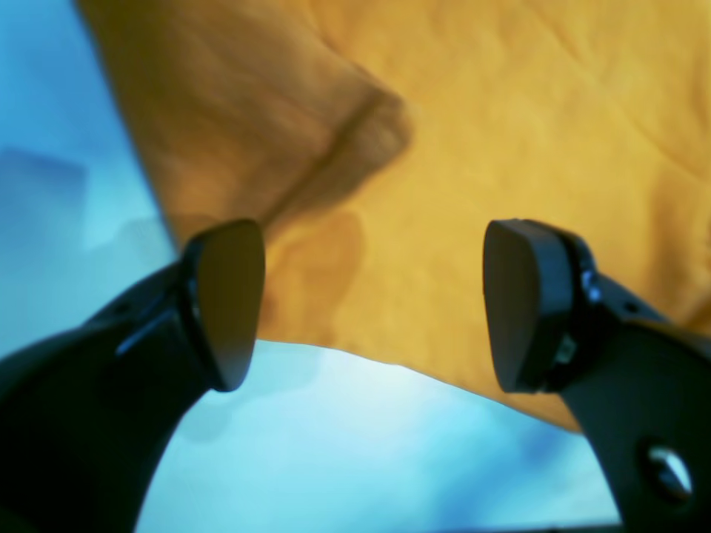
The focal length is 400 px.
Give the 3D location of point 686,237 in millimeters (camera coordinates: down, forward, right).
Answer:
(-17, 229, 200)

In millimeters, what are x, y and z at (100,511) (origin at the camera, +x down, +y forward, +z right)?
(39, 66, -41)

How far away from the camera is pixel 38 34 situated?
12.9 centimetres

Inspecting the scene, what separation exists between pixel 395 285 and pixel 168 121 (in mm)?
114

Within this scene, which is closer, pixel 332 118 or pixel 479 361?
pixel 332 118

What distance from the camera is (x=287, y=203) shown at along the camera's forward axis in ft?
0.54

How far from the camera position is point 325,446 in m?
0.21

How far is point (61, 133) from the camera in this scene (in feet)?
0.46

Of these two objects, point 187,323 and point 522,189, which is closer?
point 187,323

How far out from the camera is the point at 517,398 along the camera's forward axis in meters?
0.24

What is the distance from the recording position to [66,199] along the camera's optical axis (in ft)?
0.47

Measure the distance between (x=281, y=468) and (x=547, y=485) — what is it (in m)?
0.20

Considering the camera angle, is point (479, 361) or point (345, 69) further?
point (479, 361)

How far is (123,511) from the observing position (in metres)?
0.07

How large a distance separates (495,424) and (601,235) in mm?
132

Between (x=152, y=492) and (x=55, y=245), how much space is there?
11.7cm

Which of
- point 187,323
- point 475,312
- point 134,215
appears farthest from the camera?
point 475,312

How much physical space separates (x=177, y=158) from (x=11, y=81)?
0.05m

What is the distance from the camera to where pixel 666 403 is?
0.193 ft

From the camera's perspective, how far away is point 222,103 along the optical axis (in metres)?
0.15

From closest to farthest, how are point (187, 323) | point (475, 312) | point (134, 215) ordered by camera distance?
point (187, 323) → point (134, 215) → point (475, 312)

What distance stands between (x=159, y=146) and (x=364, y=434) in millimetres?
166

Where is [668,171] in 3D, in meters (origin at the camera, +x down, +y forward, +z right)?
(-0.057, 0.227, 0.186)
